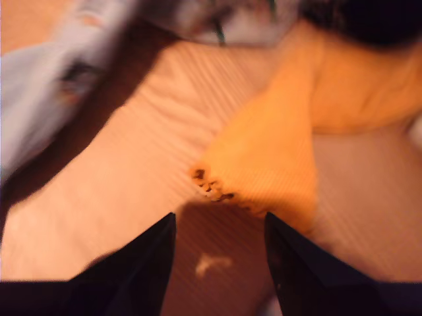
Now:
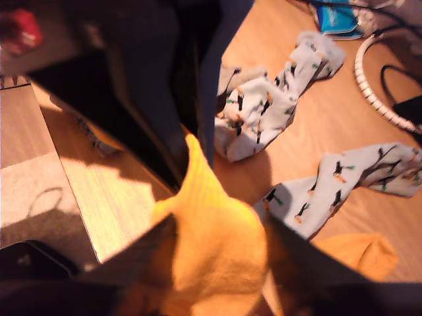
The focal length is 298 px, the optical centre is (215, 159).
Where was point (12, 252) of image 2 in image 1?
out of view
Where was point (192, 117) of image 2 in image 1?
moved
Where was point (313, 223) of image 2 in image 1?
[20, 123]
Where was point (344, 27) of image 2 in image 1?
out of view
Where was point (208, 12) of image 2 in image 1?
moved
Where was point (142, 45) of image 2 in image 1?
moved
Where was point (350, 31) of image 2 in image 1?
out of view
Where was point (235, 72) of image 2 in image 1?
out of view
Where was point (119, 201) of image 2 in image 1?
out of view
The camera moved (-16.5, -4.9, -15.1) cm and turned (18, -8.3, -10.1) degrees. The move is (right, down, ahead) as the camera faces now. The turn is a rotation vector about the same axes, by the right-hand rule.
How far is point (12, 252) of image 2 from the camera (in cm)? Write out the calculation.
In image 1: out of view, so can't triangulate
Depth by eye ≈ 79.8 cm
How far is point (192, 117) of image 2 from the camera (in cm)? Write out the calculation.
In image 1: it moved, so can't triangulate
Depth by eye ≈ 12.9 cm
